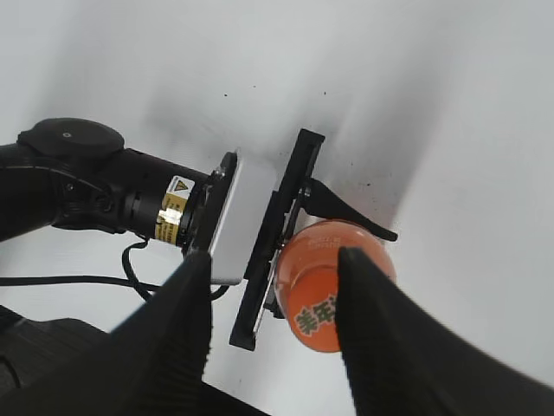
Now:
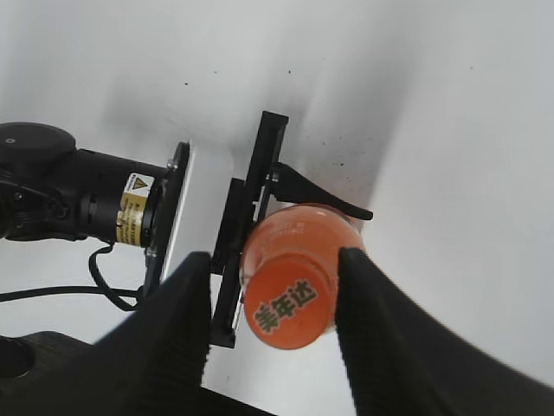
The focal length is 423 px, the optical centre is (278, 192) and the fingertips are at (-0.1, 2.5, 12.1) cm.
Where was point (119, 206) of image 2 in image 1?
[161, 205]
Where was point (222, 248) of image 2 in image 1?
[257, 254]
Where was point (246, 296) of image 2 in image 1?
[280, 301]
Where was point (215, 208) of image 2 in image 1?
[255, 216]
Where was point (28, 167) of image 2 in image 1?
[79, 161]
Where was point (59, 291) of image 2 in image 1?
[91, 280]
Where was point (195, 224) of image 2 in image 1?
[235, 230]
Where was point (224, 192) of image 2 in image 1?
[265, 203]
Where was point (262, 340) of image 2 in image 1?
[301, 341]
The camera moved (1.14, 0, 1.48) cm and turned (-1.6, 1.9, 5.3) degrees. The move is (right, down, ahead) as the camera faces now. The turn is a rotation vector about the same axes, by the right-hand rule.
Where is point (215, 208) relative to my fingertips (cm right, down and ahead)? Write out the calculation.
Match in image 1: (255, 216)
Lens distortion: small
With the camera's turn undone = (255, 216) rotated by (1.6, -1.9, -5.3) degrees = (243, 207)
Disparity in x = 243 - 215 = 28 px
Pixels from centre = 243 - 278 = -35 px
Depth = (focal length · move right - pixels from centre · move ahead) / disparity = (423 · 1.14 - (-35) · 1.48) / 28 = (482.22 - (-51.8)) / 28 = 534.02 / 28 = 19.1 cm
Right of the camera = (x - centre x) · depth / focal length = (215 - 278) · 19.1 / 423 = -2.8 cm
Down from the camera = (y - centre y) · depth / focal length = (208 - 192) · 19.1 / 423 = 0.7 cm
Offset = (right, down, depth) - fingertips = (-2.8, 0.7, 19.1) - (-0.1, 2.5, 12.1) = (-2.7, -1.8, 7.0) cm
Would the fingertips close on that exact spot? no
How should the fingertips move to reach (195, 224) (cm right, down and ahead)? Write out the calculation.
Match in image 1: (235, 230)
Lens distortion: small
With the camera's turn undone = (235, 230) rotated by (1.6, -1.9, -5.3) degrees = (224, 223)
Disparity in x = 224 - 195 = 29 px
Pixels from centre = 224 - 278 = -54 px
Depth = (focal length · move right - pixels from centre · move ahead) / disparity = (423 · 1.14 - (-54) · 1.48) / 29 = (482.22 - (-79.92)) / 29 = 562.14 / 29 = 19.4 cm
Right of the camera = (x - centre x) · depth / focal length = (195 - 278) · 19.4 / 423 = -3.8 cm
Down from the camera = (y - centre y) · depth / focal length = (224 - 192) · 19.4 / 423 = 1.5 cm
Offset = (right, down, depth) - fingertips = (-3.8, 1.5, 19.4) - (-0.1, 2.5, 12.1) = (-3.7, -1.0, 7.3) cm
Would the fingertips close on that exact spot? no
